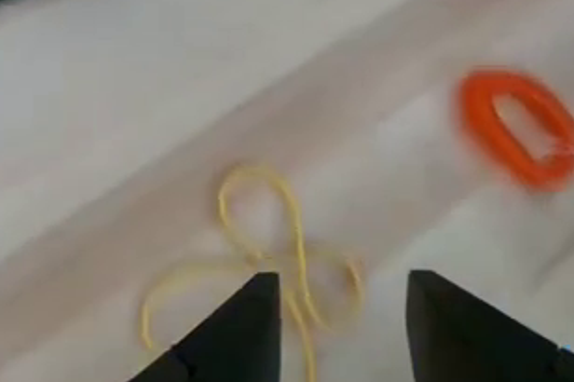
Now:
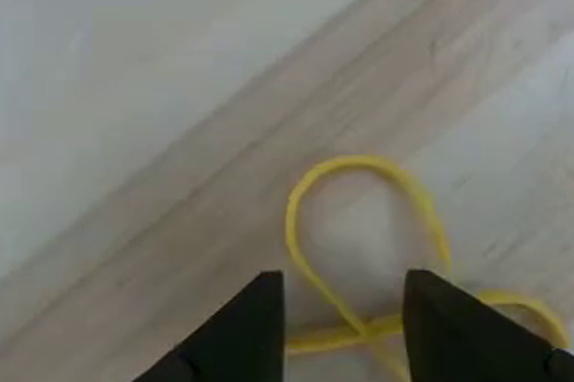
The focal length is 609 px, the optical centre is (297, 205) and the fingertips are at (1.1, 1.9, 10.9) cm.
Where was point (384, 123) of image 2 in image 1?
[279, 155]
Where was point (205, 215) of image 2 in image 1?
[173, 196]
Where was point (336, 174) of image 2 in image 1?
[246, 179]
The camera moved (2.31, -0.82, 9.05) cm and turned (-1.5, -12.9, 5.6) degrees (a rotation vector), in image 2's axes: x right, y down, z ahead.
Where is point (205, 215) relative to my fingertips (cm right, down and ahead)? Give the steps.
Same point in image 1: (173, 196)
Lens distortion: small
With the camera's turn undone = (173, 196) rotated by (1.5, 12.9, -5.6) degrees = (311, 186)
Disparity in x = 311 - 205 = 106 px
Pixels from centre = 311 - 297 = 14 px
Depth = (focal length × move right - pixels from centre × move ahead) / disparity = (609 × 2.31 - 14 × 9.05) / 106 = (1406.79 - 126.7) / 106 = 1280.09 / 106 = 12.1 cm
Right of the camera = (x - centre x) × depth / focal length = (205 - 297) × 12.1 / 609 = -1.8 cm
Down from the camera = (y - centre y) × depth / focal length = (215 - 205) × 12.1 / 609 = 0.2 cm
Offset = (right, down, depth) - fingertips = (-1.8, 0.2, 12.1) - (1.1, 1.9, 10.9) = (-2.9, -1.7, 1.2) cm
Would closing now pinch that exact spot? no
